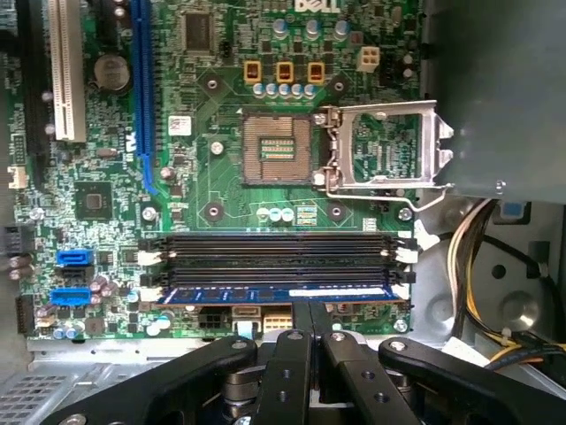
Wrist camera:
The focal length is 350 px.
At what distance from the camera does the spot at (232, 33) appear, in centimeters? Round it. 20 cm
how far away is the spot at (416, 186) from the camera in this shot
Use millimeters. 192 mm
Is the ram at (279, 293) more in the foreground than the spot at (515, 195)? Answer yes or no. no
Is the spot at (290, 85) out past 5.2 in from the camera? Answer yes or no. yes
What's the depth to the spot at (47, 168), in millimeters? 205 mm
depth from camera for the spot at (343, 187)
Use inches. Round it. 8 in
